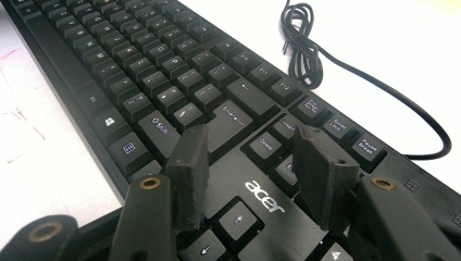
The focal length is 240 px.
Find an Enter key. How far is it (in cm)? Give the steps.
Position in the image: (232, 122)
Edge pixels: (211, 115), (234, 145)
Span in pixels = √((234 − 211)² + (145 − 115)²) = 38 px
Actual span ≈ 2.3 cm
Depth = focal length × actual span / span in pixels = 240 × 2.3 / 38 = 14.5 cm
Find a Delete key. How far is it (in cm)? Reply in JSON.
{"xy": [266, 145], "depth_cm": 13.0}
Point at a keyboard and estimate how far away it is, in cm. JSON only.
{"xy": [164, 65], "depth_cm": 16.6}
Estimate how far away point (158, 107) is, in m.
0.15
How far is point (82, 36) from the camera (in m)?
0.19
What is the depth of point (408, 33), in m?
0.24
